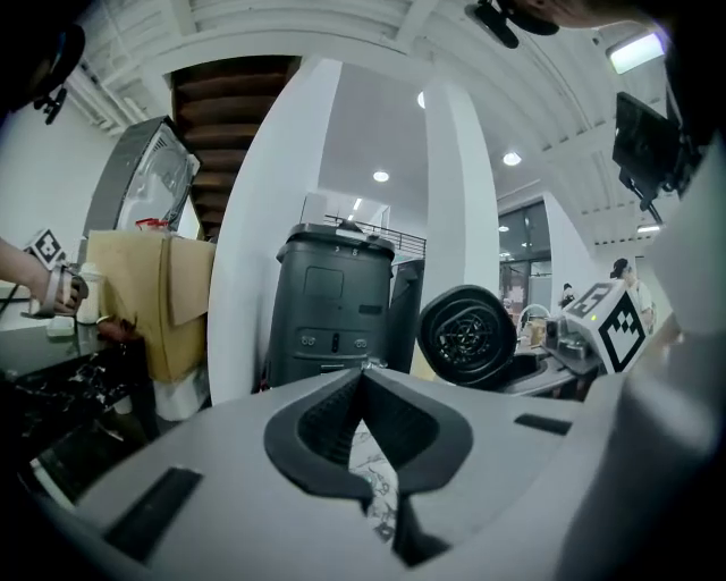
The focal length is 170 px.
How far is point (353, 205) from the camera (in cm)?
599.2
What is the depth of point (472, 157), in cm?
53.8
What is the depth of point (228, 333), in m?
0.525
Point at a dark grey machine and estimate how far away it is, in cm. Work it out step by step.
Pixel: (332, 306)
Edges: (274, 301), (388, 311)
Span in the image = sqrt((388 - 274)**2 + (311 - 301)**2) = 114 px
Physical span ~ 52.3 cm
Distance = focal length * physical span / span in the image = 170 * 52.3 / 114 = 78.0 cm
